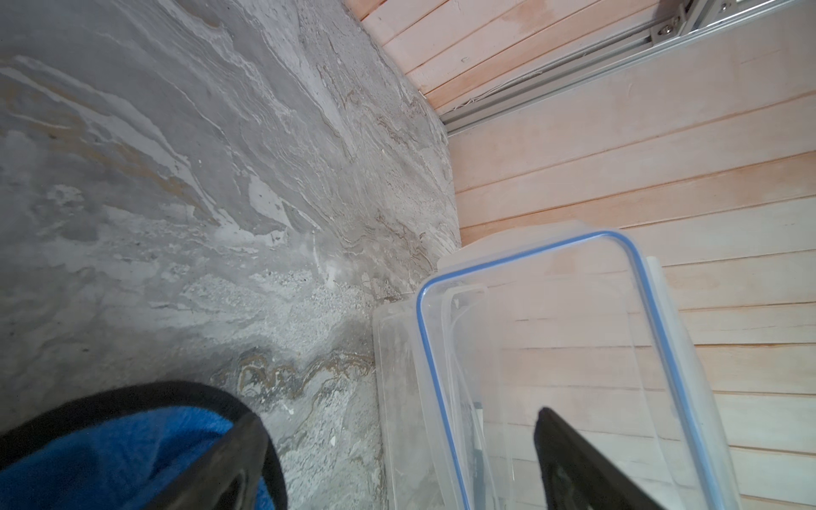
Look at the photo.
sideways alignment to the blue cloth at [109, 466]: 8.4 centimeters to the left
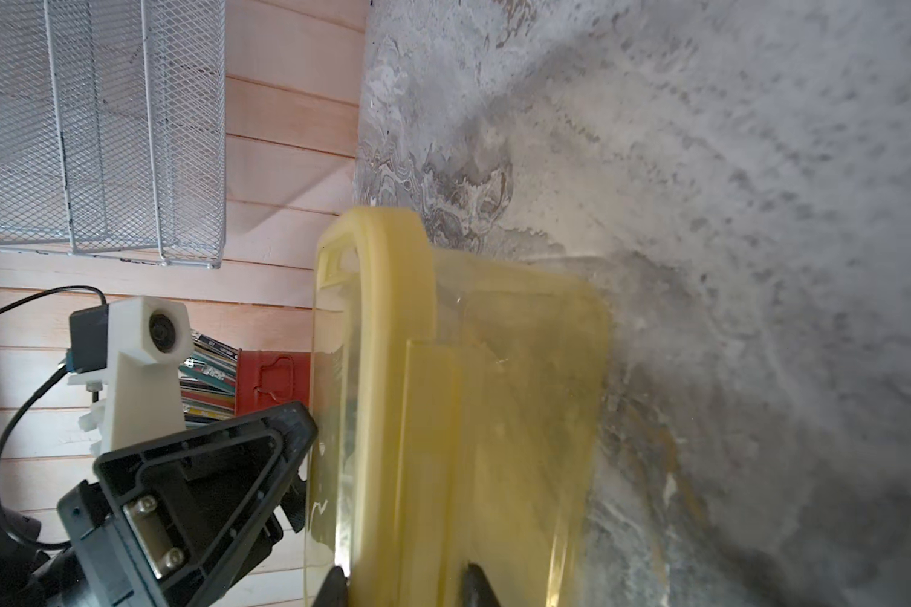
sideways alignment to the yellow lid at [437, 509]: 0.5 centimeters to the right
